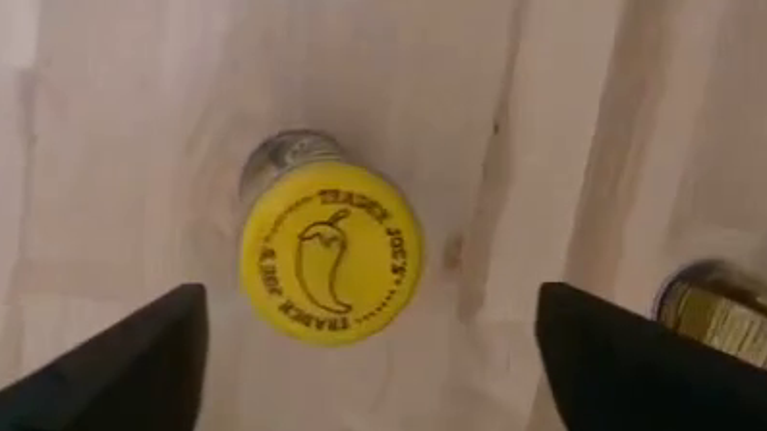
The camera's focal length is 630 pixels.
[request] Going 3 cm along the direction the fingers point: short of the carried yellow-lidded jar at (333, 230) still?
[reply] yep
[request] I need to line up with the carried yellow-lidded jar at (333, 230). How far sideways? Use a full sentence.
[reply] The side offset from the fingertips to the carried yellow-lidded jar at (333, 230) works out to 0.5 cm to the left.
